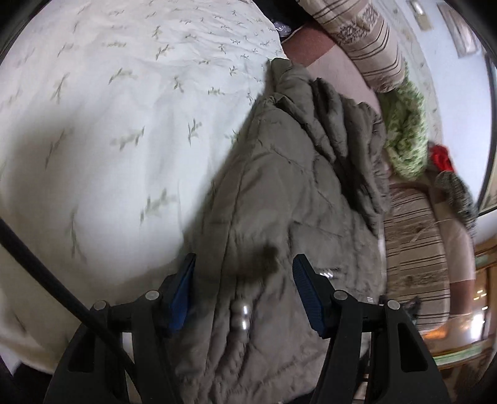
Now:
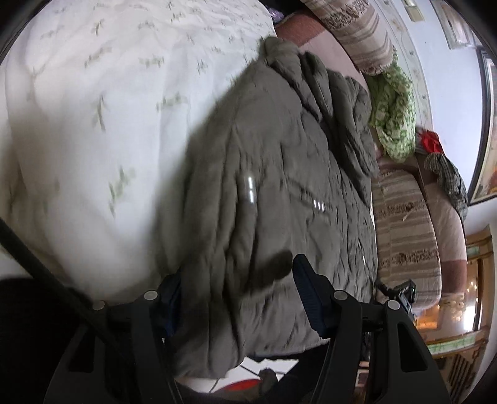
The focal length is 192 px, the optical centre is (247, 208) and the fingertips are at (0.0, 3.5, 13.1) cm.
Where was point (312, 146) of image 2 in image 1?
[324, 204]
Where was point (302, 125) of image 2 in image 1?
[314, 180]
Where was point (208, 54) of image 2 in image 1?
[203, 103]
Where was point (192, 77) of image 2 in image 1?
[181, 153]
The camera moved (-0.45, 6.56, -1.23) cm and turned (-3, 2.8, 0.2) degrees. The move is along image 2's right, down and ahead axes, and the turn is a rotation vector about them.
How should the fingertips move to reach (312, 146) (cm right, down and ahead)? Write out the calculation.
In image 1: (324, 204)
Lens distortion: too large to triangulate
Depth ≈ 22.4 cm
Right of the camera ≈ 8.2 cm
Down from the camera ≈ -7.9 cm
From the fingertips = (right, down, depth) − fingertips = (8.2, -7.9, 22.4) − (0.0, 3.5, 13.1) = (8.2, -11.4, 9.3) cm
Is that point where the fingertips would close? no
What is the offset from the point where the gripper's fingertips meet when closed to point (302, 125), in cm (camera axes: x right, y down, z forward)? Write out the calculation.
In image 1: (314, 180)
Lens distortion: too large to triangulate
Depth ≈ 22.7 cm
Right of the camera ≈ 7.2 cm
Down from the camera ≈ -10.9 cm
From the fingertips = (right, down, depth) − fingertips = (7.2, -10.9, 22.7) − (0.0, 3.5, 13.1) = (7.2, -14.4, 9.6) cm
Is that point where the fingertips would close? no
